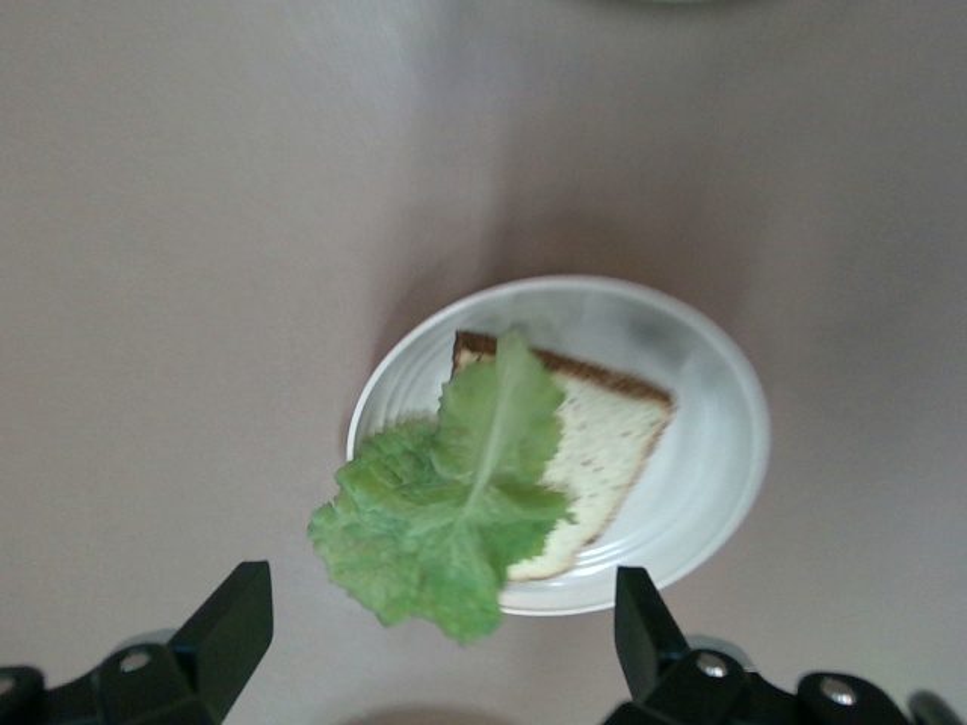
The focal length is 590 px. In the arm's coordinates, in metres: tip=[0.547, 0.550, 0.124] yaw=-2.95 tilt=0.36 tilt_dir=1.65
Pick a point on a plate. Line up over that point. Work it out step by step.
Plate: at (697, 490)
Going straight down, the gripper lands at: (461, 460)
Error right in the picture: about 0.118 m
Error up in the picture: about -0.074 m
Picture right, in the arm's axes = (cos(yaw), sin(yaw)) = (cos(-2.95), sin(-2.95)) = (-0.982, -0.190)
Picture up, in the arm's axes = (-sin(yaw), cos(yaw)) = (0.190, -0.982)
Move = error right * picture right + error up * picture up = 0.118 * (-0.982, -0.190) + (-0.074) * (0.190, -0.982) = (-0.130, 0.050) m
New position = tip + move = (0.547, 0.550) + (-0.130, 0.050) = (0.417, 0.600) m
Length of the move = sqrt((-0.130)^2 + 0.050^2) = 0.139 m
Lined up to begin with (within 0.02 m)? 0.139 >= 0.02, so no
